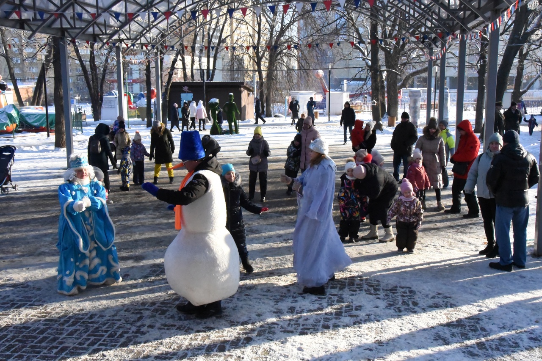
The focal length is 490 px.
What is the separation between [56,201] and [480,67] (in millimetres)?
19079

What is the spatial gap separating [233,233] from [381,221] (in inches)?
102

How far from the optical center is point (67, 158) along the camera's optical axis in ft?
44.5

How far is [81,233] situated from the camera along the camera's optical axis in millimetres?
5195

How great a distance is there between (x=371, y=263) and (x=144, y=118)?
3287 centimetres

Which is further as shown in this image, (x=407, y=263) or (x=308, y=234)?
(x=407, y=263)

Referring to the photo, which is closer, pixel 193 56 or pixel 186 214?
pixel 186 214

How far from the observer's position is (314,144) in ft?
16.7

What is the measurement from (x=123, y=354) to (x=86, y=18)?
38.6 ft

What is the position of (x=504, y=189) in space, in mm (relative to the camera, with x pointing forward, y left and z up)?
(5680, -2699, -103)

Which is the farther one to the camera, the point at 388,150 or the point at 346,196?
the point at 388,150

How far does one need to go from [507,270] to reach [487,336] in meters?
1.82

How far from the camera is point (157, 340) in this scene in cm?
430

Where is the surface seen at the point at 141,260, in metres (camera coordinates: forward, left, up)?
(6.42, 1.69, -1.05)

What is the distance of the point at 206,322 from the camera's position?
4.67 meters

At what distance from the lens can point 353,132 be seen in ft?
40.5

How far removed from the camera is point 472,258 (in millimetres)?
6383

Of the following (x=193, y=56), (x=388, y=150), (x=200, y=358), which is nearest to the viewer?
(x=200, y=358)

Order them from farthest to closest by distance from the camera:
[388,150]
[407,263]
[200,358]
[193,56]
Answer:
[193,56] → [388,150] → [407,263] → [200,358]

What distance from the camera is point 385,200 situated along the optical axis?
702 centimetres

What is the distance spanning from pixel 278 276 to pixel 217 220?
5.88ft

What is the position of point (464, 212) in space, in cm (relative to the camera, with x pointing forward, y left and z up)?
(876, -344, -56)

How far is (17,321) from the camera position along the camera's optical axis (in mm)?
4730
